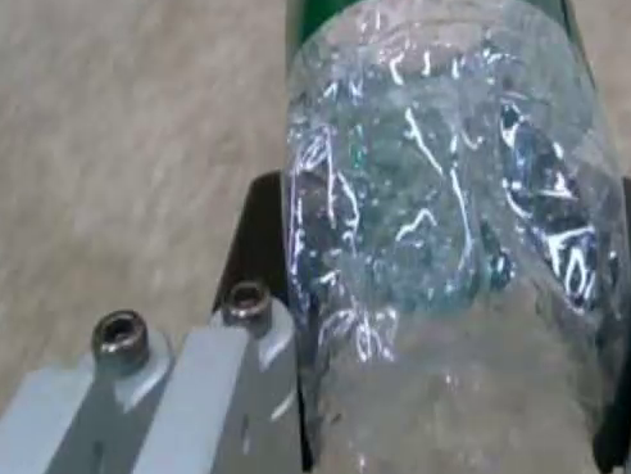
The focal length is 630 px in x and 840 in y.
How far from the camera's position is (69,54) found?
31.8 cm

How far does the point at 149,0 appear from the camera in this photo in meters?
0.34

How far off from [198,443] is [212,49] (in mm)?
272

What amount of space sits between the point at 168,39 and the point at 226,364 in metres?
0.27

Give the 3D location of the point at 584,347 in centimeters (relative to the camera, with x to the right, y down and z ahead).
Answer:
(3.8, 1.2, 8.6)

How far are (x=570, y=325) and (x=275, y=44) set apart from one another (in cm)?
26.1

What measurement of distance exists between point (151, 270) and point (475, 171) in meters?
0.19

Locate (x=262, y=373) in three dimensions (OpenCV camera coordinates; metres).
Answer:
(-0.007, 0.013, 0.085)

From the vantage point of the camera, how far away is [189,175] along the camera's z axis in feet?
0.92

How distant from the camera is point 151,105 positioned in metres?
0.30

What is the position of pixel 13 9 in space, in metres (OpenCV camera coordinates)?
(-0.156, -0.089, 0.336)

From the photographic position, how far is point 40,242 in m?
0.26

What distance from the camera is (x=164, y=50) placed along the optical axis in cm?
32.0

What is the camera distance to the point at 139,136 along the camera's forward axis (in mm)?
290

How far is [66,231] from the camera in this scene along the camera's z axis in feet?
0.86

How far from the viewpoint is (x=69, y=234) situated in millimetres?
262

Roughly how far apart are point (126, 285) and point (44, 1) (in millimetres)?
157
